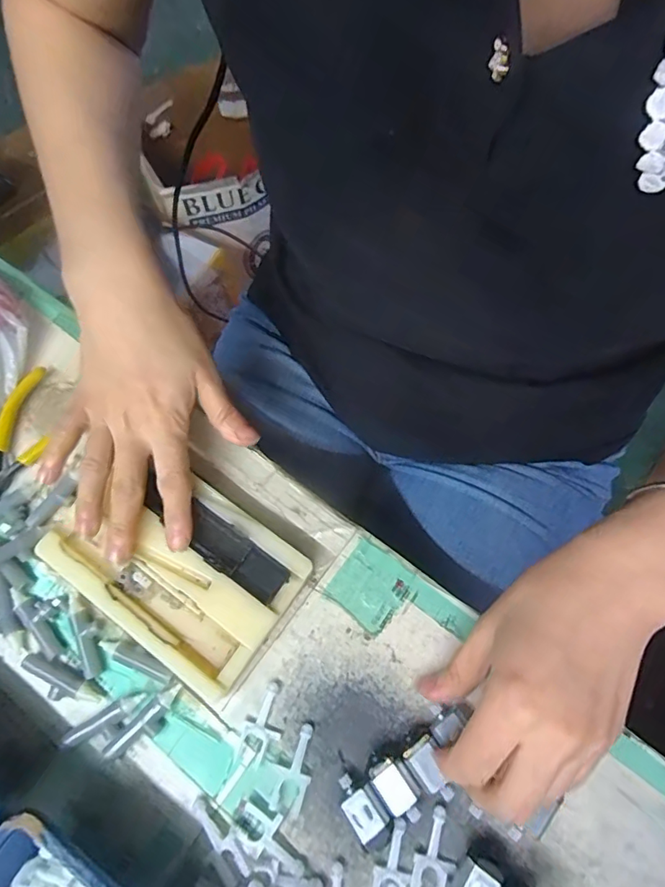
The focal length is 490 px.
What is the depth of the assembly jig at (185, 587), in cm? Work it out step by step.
Endpoints: (54, 523), (244, 673)
Actual size ≈ 14.0 cm
Apparent size = √((244 − 54)² + (673 − 523)²) = 242 px
Distance = focal length × actual size ÷ apparent size = 490 × 14.0 ÷ 242 = 28.3 cm
